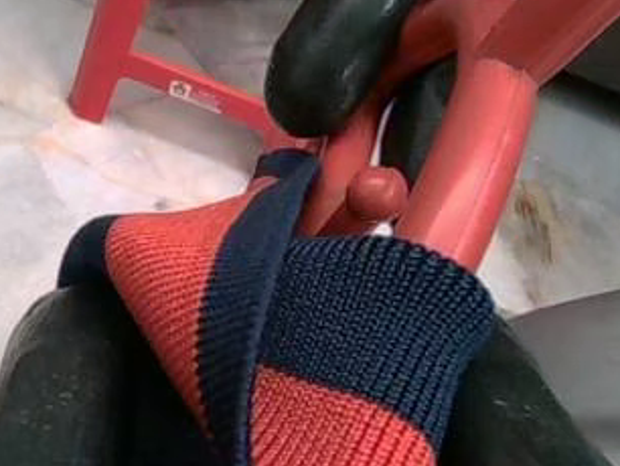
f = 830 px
How far back from the lens is pixel (560, 416), in centimetres? Leave out the unit. -> 6.8
How far back from the lens is pixel (23, 426), in centimetres? Leave out the unit. -> 6.1
How far back from the lens is pixel (408, 47), in centimetres? Leave out the unit. -> 11.0
How far back from the lens is pixel (148, 140), in centimetres? Leave out the unit. -> 113.0
How far back from the lens is pixel (489, 339), in centimetres? Leave out the unit. -> 7.4
